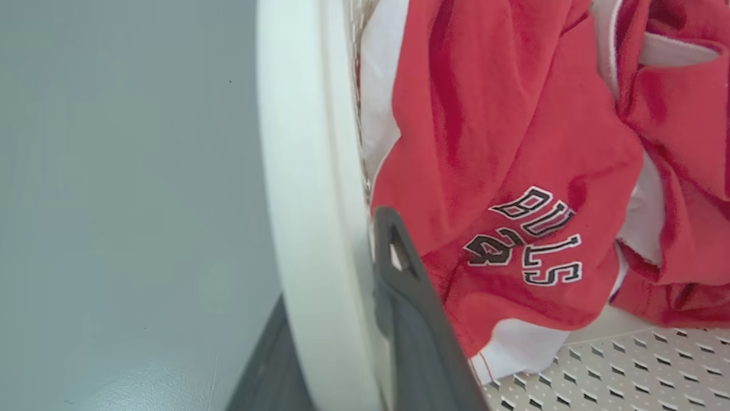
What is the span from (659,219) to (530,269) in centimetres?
5.9

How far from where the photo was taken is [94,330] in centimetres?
20.5

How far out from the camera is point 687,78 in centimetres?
14.2

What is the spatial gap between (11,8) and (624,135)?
349 mm

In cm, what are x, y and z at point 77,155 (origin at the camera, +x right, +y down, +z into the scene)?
(-16.1, -2.8, 21.9)

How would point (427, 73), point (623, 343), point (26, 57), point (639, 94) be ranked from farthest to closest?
1. point (26, 57)
2. point (623, 343)
3. point (639, 94)
4. point (427, 73)

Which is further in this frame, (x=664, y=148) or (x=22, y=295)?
(x=22, y=295)

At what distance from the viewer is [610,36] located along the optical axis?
0.495ft

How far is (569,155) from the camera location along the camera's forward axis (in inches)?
5.58

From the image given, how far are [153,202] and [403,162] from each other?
0.157 m

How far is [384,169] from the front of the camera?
4.96 inches

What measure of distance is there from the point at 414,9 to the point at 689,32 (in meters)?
0.111

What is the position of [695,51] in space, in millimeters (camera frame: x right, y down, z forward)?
(120, -56, 144)

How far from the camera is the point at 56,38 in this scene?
0.235 meters

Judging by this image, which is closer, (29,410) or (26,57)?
(29,410)

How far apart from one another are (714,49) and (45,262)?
0.318m

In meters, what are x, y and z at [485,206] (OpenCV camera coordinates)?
(0.039, 0.001, 0.133)

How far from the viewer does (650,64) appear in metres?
0.154

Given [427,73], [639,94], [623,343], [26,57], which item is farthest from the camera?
[26,57]

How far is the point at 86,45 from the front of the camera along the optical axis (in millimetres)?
231

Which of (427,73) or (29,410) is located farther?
(29,410)

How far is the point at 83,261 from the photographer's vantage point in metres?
0.210

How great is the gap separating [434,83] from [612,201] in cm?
7.6
